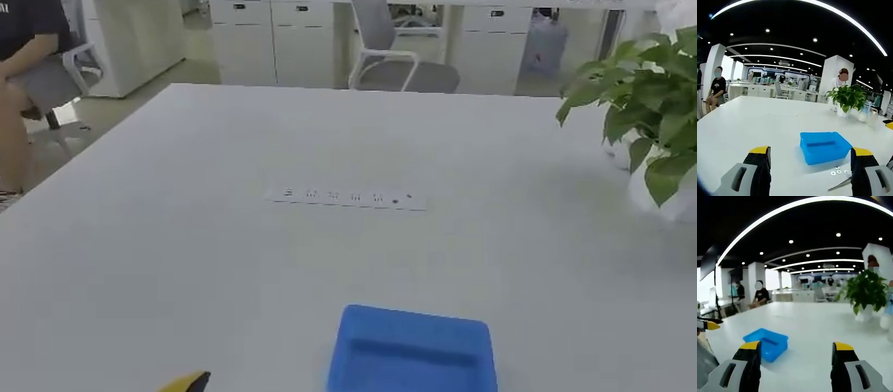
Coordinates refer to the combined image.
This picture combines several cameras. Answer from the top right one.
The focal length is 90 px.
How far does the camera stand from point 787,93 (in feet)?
9.726

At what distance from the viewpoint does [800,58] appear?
4.607 m

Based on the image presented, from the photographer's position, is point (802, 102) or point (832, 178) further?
point (802, 102)

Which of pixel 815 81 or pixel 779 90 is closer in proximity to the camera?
pixel 779 90

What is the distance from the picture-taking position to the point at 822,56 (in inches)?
147.98

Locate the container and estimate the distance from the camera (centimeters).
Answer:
[825,146], 29.4 centimeters

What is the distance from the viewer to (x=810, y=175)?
162 mm

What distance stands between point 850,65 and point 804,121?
3354mm

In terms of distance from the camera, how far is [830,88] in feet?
9.025

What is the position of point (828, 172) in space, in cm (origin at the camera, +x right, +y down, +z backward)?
(8.7, 21.7, -16.6)

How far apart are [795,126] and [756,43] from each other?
13.439 ft

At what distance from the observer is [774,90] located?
110.12 inches

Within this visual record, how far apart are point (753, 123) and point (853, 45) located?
311.9 cm

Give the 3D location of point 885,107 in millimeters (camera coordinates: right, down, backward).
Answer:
(5293, 440, -2938)

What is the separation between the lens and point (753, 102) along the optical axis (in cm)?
80.1

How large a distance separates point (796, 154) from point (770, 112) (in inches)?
16.41

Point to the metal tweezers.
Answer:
(839, 186)

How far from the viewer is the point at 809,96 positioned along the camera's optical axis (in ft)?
12.503

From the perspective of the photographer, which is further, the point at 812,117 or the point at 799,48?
the point at 799,48
